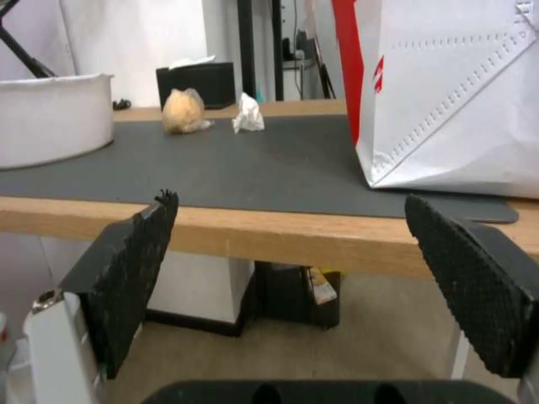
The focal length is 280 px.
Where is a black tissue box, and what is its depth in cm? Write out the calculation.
Position in the image: (212, 79)
Edges: (158, 91), (234, 84)
Size in pixels = sqrt((234 - 158)^2 + (91 - 84)^2) = 76 px
True size ≈ 22.7 cm
Distance from the camera = focal length * true size / size in pixels = 280 * 22.7 / 76 = 83.6 cm
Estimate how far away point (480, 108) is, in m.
0.212
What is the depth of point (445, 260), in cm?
9.8
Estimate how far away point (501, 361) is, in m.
0.074
